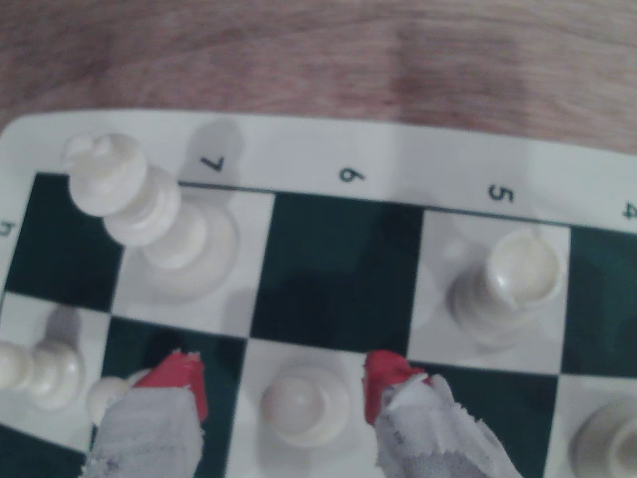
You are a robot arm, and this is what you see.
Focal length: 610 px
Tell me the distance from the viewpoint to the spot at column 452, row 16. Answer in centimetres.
16.5 centimetres
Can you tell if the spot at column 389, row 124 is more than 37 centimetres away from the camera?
no
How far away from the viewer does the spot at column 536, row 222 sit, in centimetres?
14.4 centimetres
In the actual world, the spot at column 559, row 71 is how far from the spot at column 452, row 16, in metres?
0.036 metres
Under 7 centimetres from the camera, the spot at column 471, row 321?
no
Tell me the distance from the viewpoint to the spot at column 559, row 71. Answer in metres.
0.155 metres
